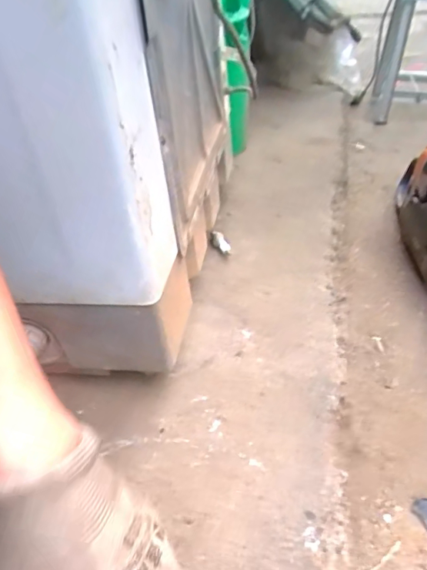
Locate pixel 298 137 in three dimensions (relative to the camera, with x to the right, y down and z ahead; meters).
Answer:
(0.191, -0.328, 1.102)

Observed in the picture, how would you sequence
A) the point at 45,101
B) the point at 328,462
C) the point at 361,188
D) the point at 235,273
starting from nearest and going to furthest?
the point at 45,101
the point at 328,462
the point at 235,273
the point at 361,188

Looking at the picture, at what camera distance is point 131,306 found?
0.461 meters

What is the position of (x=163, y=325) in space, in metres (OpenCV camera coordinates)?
(-0.050, 0.040, 0.479)

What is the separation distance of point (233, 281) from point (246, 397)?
0.217m

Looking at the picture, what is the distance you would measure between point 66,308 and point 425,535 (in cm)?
44.9

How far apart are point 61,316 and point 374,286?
22.34 inches

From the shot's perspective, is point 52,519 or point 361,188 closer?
point 52,519

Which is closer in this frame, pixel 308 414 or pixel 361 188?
pixel 308 414

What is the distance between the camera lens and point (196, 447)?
0.486 meters

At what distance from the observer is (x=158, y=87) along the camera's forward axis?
1.458 feet

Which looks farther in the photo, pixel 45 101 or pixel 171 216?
pixel 171 216

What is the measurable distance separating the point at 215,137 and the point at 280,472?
47.3 centimetres

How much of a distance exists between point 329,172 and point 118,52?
0.630 metres

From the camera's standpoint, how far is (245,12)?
86.7 cm

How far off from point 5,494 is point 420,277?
2.552 ft

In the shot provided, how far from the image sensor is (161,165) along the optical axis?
46.0 centimetres

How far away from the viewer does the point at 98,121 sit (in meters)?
0.362

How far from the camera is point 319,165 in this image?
3.098 feet

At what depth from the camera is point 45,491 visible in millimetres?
215

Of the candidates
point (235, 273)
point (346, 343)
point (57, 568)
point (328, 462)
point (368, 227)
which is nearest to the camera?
point (57, 568)

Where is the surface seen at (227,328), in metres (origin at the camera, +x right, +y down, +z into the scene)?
(0.018, 0.056, 0.619)

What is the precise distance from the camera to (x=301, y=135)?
3.626 ft
